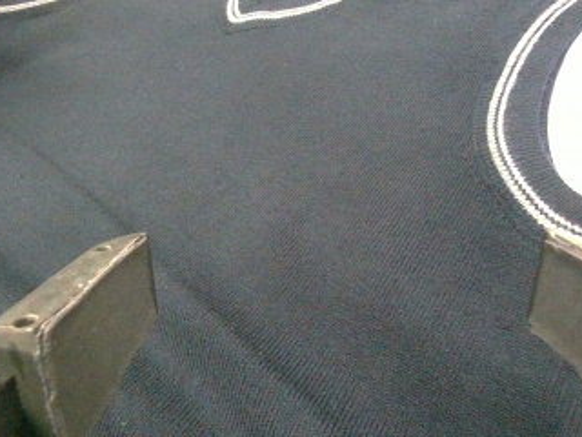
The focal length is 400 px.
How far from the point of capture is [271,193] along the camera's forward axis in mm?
191

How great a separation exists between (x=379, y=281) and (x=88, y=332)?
4.38 inches

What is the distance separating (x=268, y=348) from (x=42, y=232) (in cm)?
13.4

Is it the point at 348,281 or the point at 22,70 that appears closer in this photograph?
the point at 348,281

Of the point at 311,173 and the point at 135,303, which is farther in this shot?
the point at 311,173

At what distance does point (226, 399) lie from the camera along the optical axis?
141 mm

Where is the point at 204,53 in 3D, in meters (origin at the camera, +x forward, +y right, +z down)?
(0.272, -0.059, -0.113)

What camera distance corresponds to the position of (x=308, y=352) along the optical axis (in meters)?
0.145

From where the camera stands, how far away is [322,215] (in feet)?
0.587

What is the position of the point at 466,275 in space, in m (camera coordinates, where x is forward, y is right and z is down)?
(0.151, 0.069, 0.022)

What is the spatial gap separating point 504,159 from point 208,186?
0.468ft

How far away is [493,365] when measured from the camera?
0.131 meters

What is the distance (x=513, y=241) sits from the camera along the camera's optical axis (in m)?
0.156

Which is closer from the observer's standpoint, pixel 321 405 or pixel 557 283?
pixel 557 283

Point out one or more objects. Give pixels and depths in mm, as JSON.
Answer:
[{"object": "vest", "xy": [284, 182], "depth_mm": 194}]

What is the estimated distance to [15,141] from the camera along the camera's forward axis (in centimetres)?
24.8

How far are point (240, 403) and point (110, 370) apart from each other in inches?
2.90

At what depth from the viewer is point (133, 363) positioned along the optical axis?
0.154 metres
